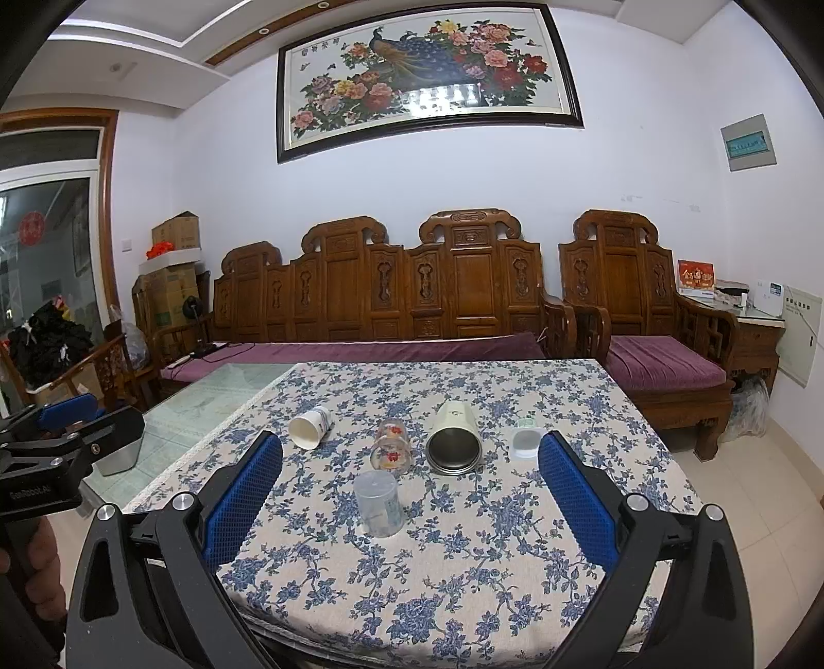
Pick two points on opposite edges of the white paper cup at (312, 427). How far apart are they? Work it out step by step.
True span: about 6.4 cm
Edges: (297, 416), (324, 436)
Span in the image = sqrt((324 - 297)^2 + (436 - 416)^2) = 34 px
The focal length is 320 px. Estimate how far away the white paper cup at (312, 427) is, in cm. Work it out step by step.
Depth = focal length * true span / span in the image = 320 * 6.4 / 34 = 60.2 cm
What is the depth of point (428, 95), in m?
1.35
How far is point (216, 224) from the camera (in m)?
1.88
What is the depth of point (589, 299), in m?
1.43
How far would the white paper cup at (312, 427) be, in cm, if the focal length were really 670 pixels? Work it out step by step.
Depth = focal length * true span / span in the image = 670 * 6.4 / 34 = 126.1 cm
